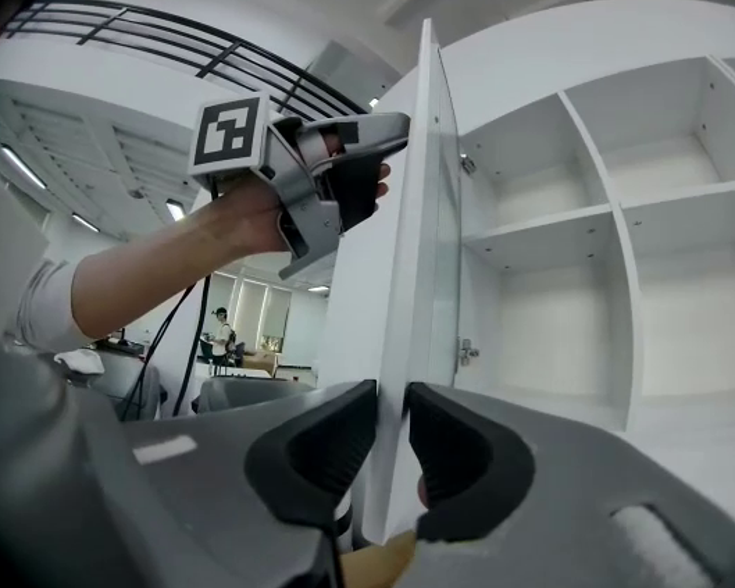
Pixel (473, 114) is at a depth of 25.2 inches.
The 3D distance between pixel (461, 427) and pixel (306, 110) comes to 97.9 inches.
Given pixel (360, 310) and pixel (543, 245), the farther one from the lens is pixel (360, 310).
The estimated depth of pixel (267, 150) from the camera is 4.9 inches.
From the camera's viewpoint, the farther of pixel (488, 181) and pixel (306, 110) is pixel (306, 110).
The 3D distance between pixel (473, 114) and pixel (360, 310) comes to 41.6 inches.
In the real scene, pixel (488, 181) and pixel (543, 245) are separated by 13.3 inches, point to point.
The camera is separated from pixel (461, 427) by 2.7 inches.
